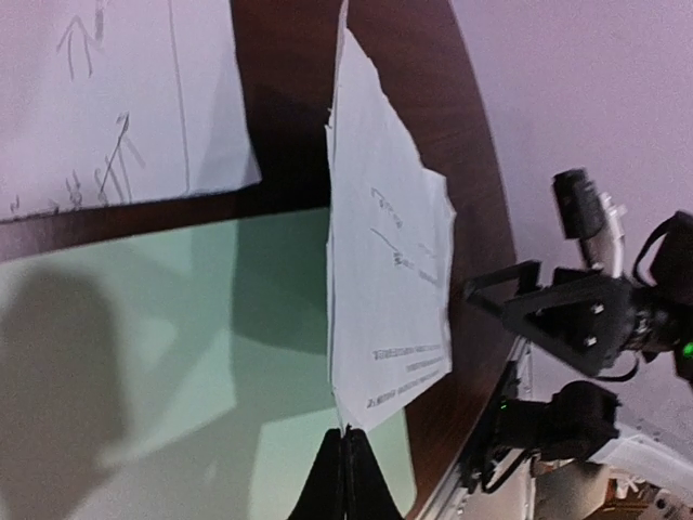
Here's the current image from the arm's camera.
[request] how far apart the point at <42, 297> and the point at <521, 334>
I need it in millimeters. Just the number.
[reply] 236
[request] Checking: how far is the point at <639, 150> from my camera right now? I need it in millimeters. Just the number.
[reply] 364
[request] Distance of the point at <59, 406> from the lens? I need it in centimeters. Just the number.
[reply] 8.1
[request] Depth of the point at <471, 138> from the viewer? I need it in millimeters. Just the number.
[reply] 365
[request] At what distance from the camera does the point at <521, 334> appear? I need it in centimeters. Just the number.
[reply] 20.6
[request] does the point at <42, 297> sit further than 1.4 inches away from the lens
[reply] yes
